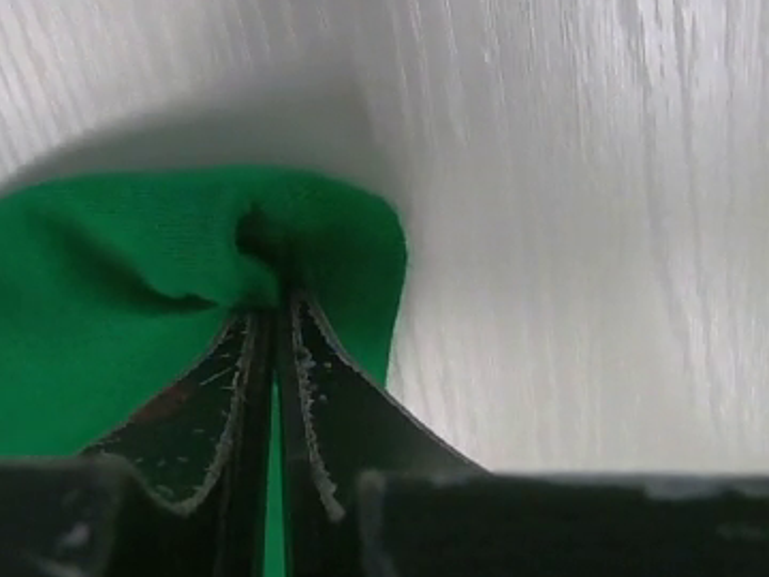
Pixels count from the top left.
(1) lateral offset of the green cloth at x=30, y=325 from the gripper fingers? No need to be exact.
Solution: left 2 inches
